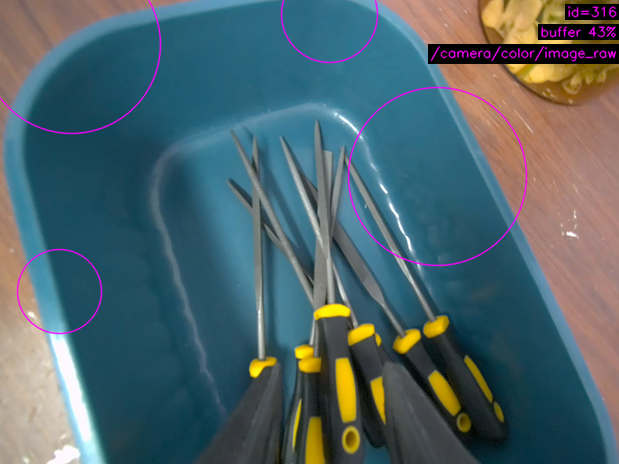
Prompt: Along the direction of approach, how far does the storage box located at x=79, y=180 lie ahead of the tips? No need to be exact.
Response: 0.04 m.

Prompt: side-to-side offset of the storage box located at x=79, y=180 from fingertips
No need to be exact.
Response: I'd say 0.10 m to the left.

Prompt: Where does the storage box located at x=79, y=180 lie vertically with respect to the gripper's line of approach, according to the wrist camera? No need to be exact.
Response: Offset is 0.06 m up.

